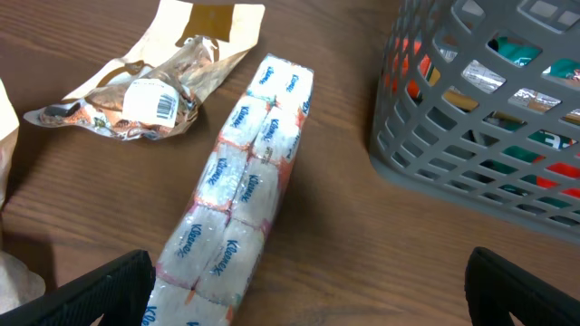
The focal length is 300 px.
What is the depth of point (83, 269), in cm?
22.7
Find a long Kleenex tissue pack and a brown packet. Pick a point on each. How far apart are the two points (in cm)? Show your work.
Long Kleenex tissue pack: at (212, 250), depth ≈ 19.0 cm
Brown packet: at (200, 36), depth ≈ 31.9 cm
Offset in the image plane ≈ 20.0 cm
Depth offset = 31.9 − 19.0 = 12.9 cm
Total distance = √(offset in the image plane² + depth offset²) = √(20.0² + 12.9²) = 23.8 cm
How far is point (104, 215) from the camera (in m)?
0.25
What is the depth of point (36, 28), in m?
0.33
